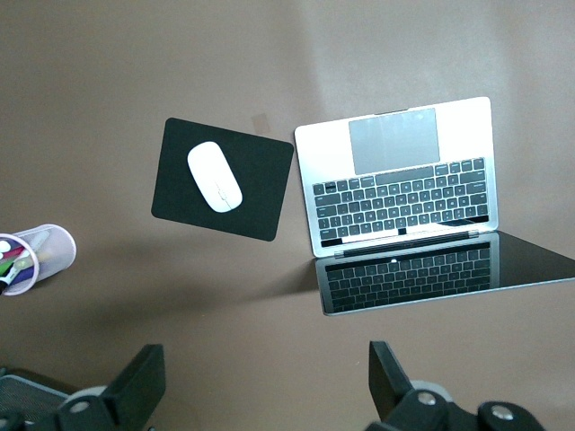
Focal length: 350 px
The longest side of the white mouse is approximately 11.2 cm.
Edge to edge, the white mouse spans 5.7 cm.
The estimated distance from the laptop at x=404, y=180 to the pink pen cup at x=49, y=257 is 56.1 cm.
